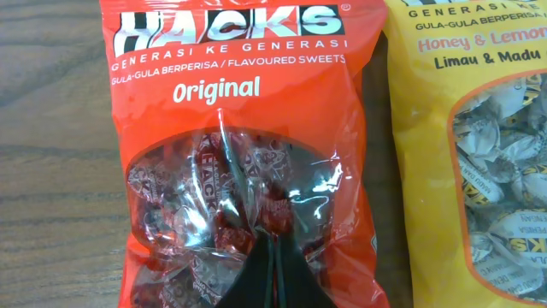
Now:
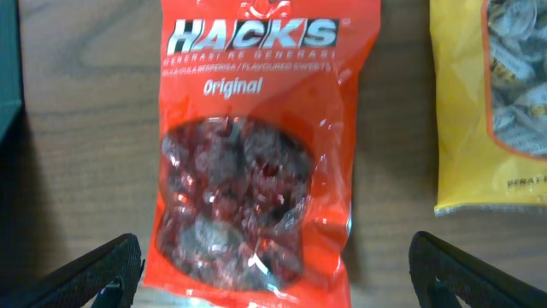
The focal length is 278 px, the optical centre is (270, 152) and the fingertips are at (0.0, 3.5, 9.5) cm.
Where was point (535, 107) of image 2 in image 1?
[514, 241]
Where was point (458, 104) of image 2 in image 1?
[432, 229]
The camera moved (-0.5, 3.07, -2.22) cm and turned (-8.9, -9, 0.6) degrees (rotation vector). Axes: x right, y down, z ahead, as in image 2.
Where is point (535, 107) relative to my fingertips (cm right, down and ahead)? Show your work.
Match in image 1: (514, 241)
Lens distortion: small
With the camera's turn undone = (514, 241) rotated by (8.9, 9, -0.6) degrees = (592, 203)
Shift in y = 203 - 107 = 96 px
Pixels from centre = 203 - 152 = 51 px
Depth = (focal length · move down - pixels from centre · move ahead) / shift = (278 · 3.07 - 51 · (-2.22)) / 96 = (853.46 - (-113.22)) / 96 = 966.68 / 96 = 10.1 cm
Right of the camera = (x - centre x) · depth / focal length = (535 - 270) · 10.1 / 278 = 9.6 cm
Down from the camera = (y - centre y) · depth / focal length = (107 - 152) · 10.1 / 278 = -1.6 cm
Offset = (right, down, depth) - fingertips = (9.6, -1.6, 10.1) - (0.0, 3.5, 9.5) = (9.6, -5.1, 0.6) cm
Between the fingers? no
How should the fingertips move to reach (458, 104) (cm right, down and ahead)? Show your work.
Match in image 1: (432, 229)
Lens distortion: small
With the camera's turn undone = (432, 229) rotated by (8.9, 9, -0.6) degrees = (491, 188)
Shift in y = 188 - 104 = 84 px
Pixels from centre = 188 - 152 = 36 px
Depth = (focal length · move down - pixels from centre · move ahead) / shift = (278 · 3.07 - 36 · (-2.22)) / 84 = (853.46 - (-79.92)) / 84 = 933.38 / 84 = 11.1 cm
Right of the camera = (x - centre x) · depth / focal length = (458 - 270) · 11.1 / 278 = 7.5 cm
Down from the camera = (y - centre y) · depth / focal length = (104 - 152) · 11.1 / 278 = -1.9 cm
Offset = (right, down, depth) - fingertips = (7.5, -1.9, 11.1) - (0.0, 3.5, 9.5) = (7.5, -5.4, 1.6) cm
Between the fingers? no
